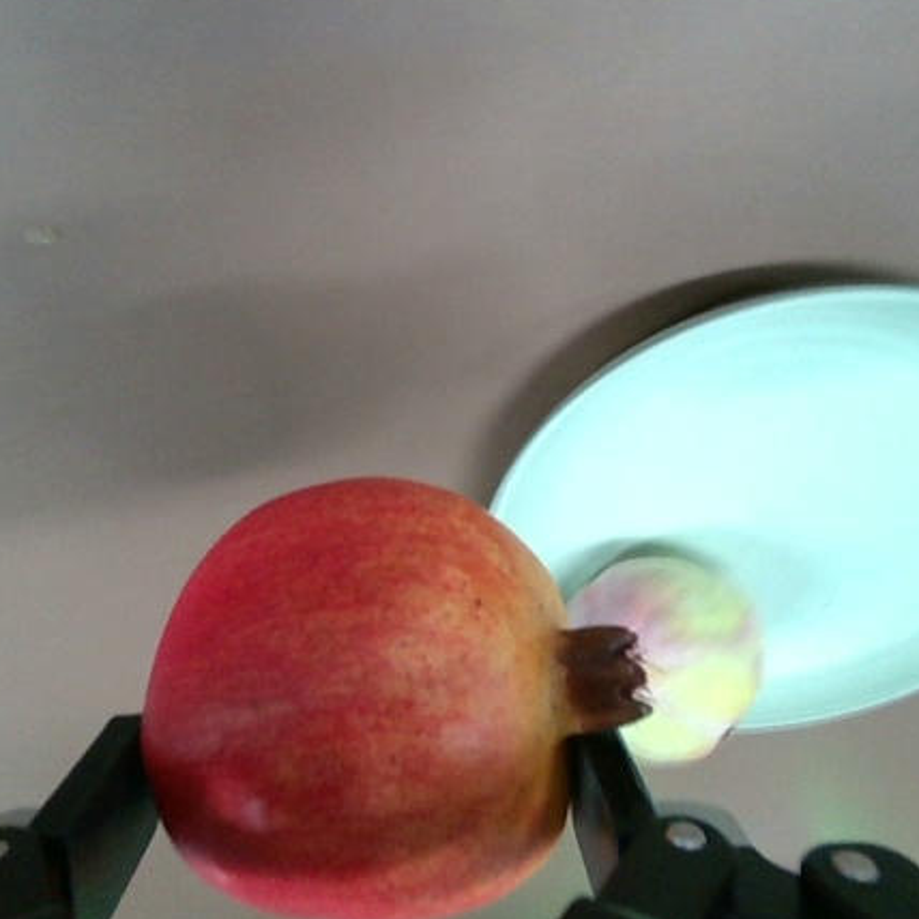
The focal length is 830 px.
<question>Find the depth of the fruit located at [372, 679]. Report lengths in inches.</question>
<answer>5.0</answer>
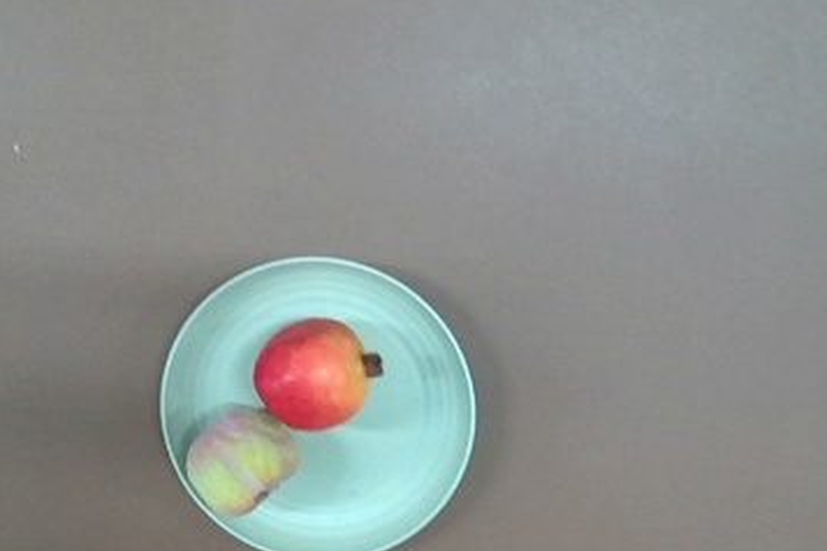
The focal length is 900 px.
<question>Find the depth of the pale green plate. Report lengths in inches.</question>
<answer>26.0</answer>
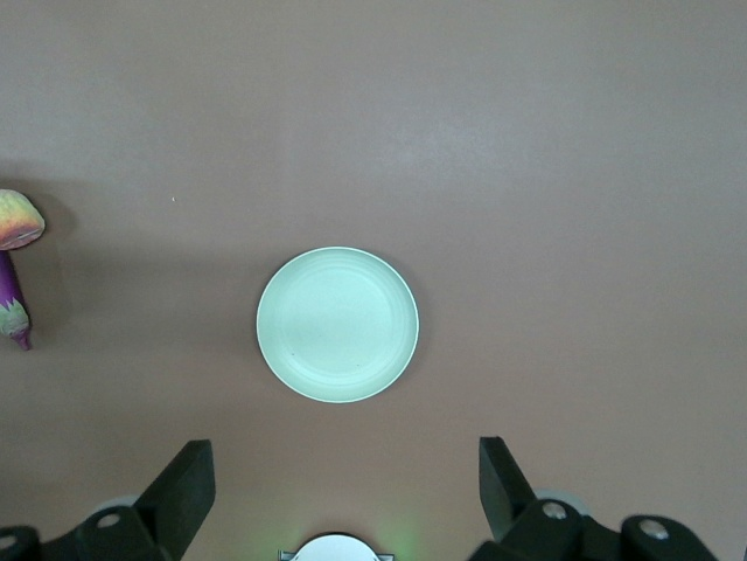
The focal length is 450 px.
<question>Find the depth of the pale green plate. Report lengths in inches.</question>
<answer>25.2</answer>
